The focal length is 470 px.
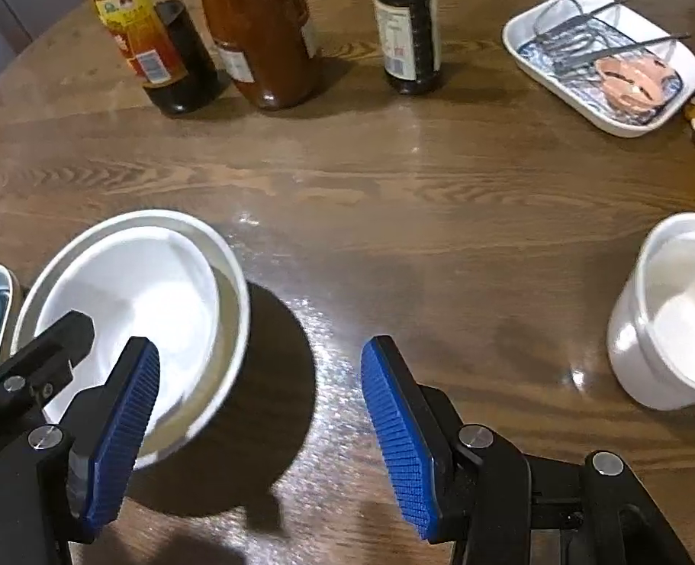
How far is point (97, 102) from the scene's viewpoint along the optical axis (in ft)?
1.313

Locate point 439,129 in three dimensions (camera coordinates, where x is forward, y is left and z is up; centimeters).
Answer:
(31.1, -6.7, 10.3)

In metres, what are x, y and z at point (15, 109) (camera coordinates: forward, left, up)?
(0.436, 0.397, 0.204)

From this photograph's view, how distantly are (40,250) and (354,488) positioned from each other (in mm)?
297

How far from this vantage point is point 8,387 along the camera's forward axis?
0.107 meters

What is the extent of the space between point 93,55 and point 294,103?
316 millimetres

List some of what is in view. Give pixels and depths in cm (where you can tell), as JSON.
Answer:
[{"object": "nested bowls", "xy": [144, 305], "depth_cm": 25.9}, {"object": "small white cup-like bowl", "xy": [693, 312]}, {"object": "white tray", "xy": [602, 62], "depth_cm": 28.2}]

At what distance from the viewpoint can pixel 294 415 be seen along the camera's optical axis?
0.782ft

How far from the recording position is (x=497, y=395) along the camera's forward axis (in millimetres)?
228

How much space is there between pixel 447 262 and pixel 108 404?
0.210 m

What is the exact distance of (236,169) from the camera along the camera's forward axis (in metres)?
0.322

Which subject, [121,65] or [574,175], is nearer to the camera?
[574,175]

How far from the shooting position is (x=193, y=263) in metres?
0.224

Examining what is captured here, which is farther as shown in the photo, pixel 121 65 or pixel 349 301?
pixel 121 65

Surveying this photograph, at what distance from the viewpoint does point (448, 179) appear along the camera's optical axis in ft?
0.952

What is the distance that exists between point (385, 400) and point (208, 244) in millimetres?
147

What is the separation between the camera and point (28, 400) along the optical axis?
10.9 cm

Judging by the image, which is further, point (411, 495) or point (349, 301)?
point (349, 301)
